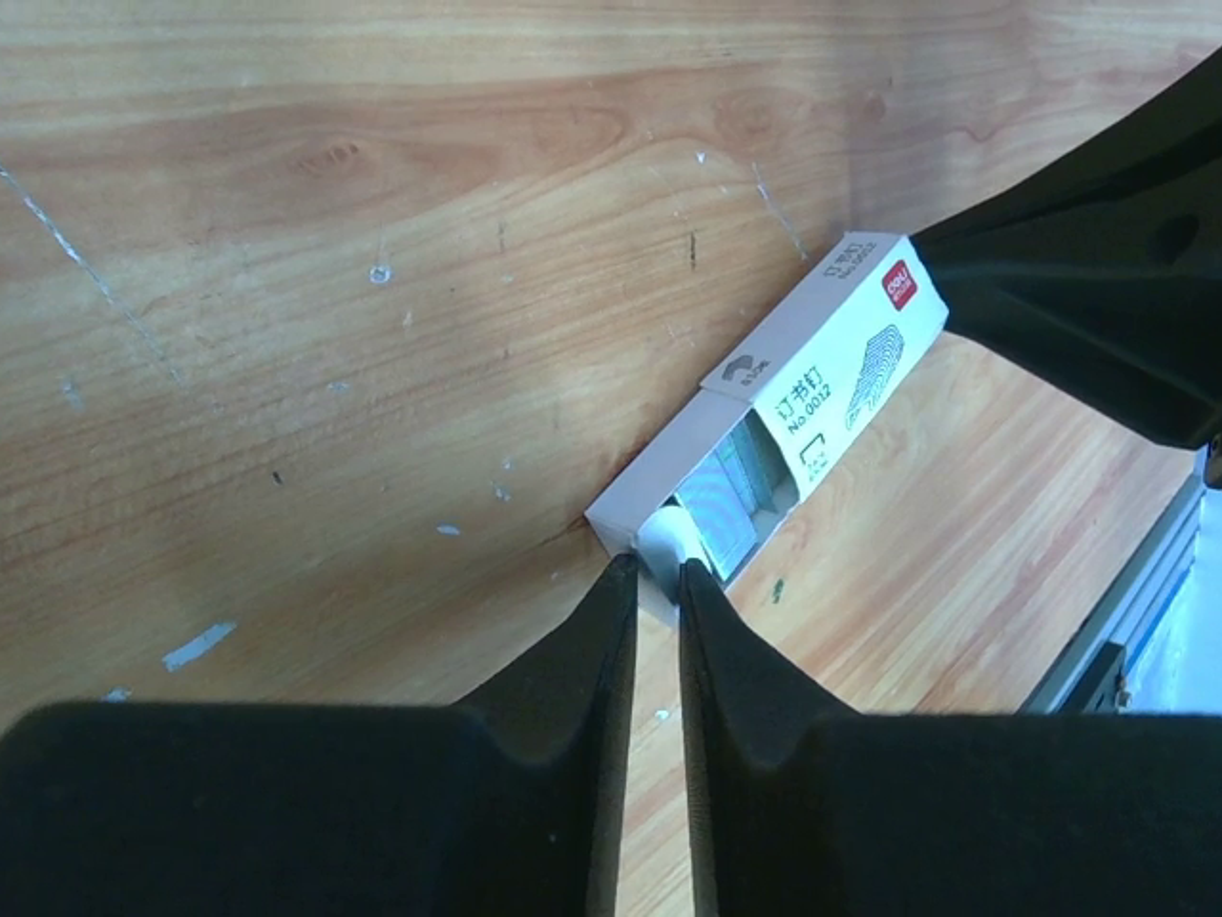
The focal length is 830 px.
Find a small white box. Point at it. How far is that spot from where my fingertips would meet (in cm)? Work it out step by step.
Where the fingertips would meet: at (654, 569), depth ≈ 14.9 cm
Small white box: at (741, 457), depth ≈ 15.8 cm
Forward = object depth - fingertip depth = 15.8 - 14.9 = 0.9 cm
Right of the fingertips ≈ 1.7 cm
Down from the fingertips ≈ -2.0 cm
Straight-line distance = √(forward² + right² + down²) = √(0.9² + 1.7² + (-2.0)²) = 2.8 cm
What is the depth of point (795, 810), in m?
0.041
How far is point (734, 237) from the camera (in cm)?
16.6
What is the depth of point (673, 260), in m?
0.155
